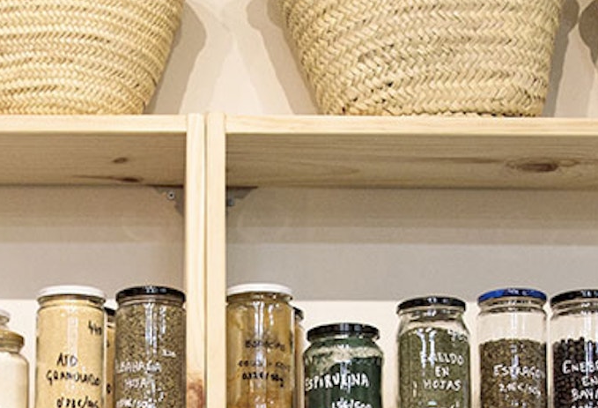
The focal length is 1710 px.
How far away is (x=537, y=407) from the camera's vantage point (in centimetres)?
190

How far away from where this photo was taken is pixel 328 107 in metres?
2.00

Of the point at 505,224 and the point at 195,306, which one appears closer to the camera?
the point at 195,306

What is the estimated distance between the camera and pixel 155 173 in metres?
2.09

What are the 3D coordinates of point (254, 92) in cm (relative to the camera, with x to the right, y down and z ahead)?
(-6, -14, 221)

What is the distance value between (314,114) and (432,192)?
0.61 ft

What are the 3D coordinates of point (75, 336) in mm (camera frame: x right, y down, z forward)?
(-244, 144, 1860)

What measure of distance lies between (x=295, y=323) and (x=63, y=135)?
0.35 metres

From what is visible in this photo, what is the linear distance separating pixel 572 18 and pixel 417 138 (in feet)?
1.39

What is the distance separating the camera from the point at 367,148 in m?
1.98

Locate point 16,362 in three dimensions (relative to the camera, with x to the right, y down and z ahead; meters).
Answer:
(-0.31, 0.17, 1.86)

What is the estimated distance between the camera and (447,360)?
189cm

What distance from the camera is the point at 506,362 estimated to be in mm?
1903

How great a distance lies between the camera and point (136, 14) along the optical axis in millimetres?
1965

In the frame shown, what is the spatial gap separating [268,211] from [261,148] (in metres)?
0.21

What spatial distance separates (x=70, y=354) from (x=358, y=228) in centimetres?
47

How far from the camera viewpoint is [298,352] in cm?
198

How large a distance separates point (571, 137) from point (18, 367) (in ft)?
2.19

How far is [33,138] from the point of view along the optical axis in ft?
6.27
